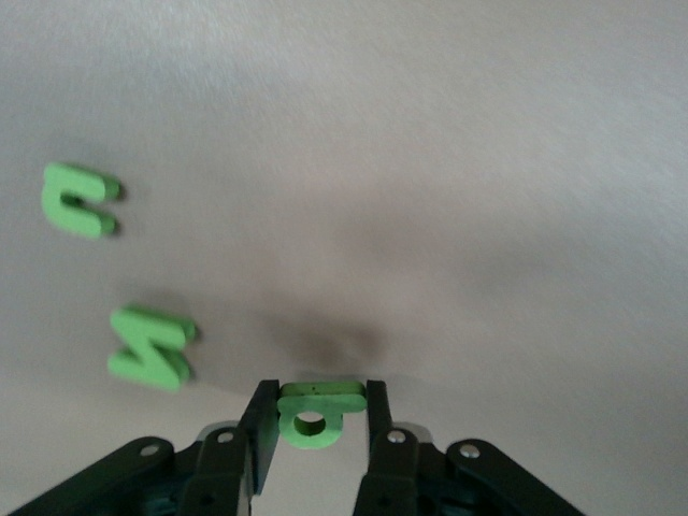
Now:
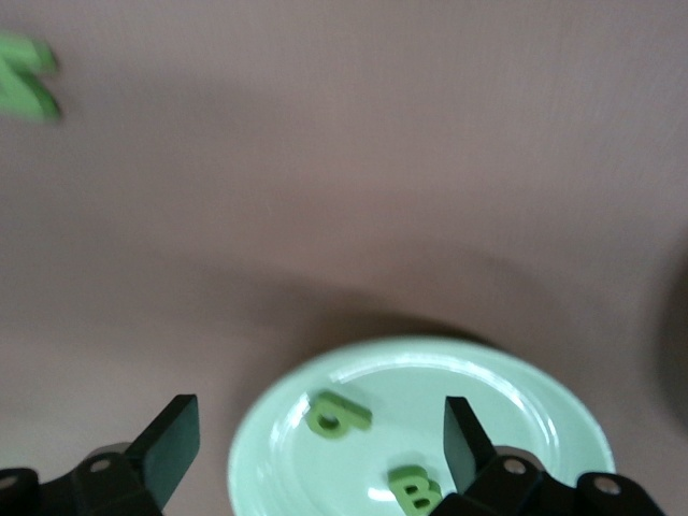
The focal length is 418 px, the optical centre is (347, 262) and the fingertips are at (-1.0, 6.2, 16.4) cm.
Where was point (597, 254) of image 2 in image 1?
out of view
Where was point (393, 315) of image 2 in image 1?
out of view
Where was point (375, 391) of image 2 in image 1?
out of view
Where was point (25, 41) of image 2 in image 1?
[175, 326]
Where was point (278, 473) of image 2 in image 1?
out of view
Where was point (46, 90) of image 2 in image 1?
[182, 357]
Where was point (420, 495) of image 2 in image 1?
out of view
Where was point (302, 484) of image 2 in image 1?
out of view
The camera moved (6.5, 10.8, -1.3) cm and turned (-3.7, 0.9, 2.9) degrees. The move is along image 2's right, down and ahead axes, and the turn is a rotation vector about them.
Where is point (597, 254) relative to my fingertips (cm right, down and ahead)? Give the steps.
In image 1: out of view, so can't triangulate
Depth ≈ 19.1 cm
Right of the camera = (x - centre x) · depth / focal length = (597 - 347) · 19.1 / 418 = 11.4 cm
Down from the camera = (y - centre y) · depth / focal length = (254 - 262) · 19.1 / 418 = -0.4 cm
From the fingertips = (right, down, depth) - fingertips = (11.4, -0.4, 19.1) - (-1.0, 6.2, 16.4) = (12.4, -6.6, 2.7) cm
Between the fingers? no
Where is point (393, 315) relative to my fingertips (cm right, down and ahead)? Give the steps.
In image 1: out of view, so can't triangulate
Depth ≈ 21.0 cm
Right of the camera = (x - centre x) · depth / focal length = (393 - 347) · 21.0 / 418 = 2.3 cm
Down from the camera = (y - centre y) · depth / focal length = (315 - 262) · 21.0 / 418 = 2.7 cm
From the fingertips = (right, down, depth) - fingertips = (2.3, 2.7, 21.0) - (-1.0, 6.2, 16.4) = (3.3, -3.5, 4.6) cm
Between the fingers? no
